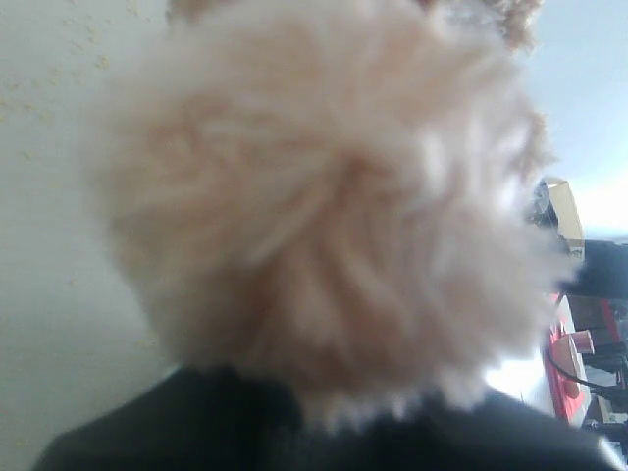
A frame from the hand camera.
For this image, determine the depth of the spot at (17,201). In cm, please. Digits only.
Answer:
19.9
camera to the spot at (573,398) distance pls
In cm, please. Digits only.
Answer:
136.0
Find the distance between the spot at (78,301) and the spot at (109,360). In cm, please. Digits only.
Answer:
3.0
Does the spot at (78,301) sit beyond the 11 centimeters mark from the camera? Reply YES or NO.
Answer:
YES
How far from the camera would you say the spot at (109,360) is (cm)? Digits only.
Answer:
21.7
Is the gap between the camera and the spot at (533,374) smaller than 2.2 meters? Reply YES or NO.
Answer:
YES
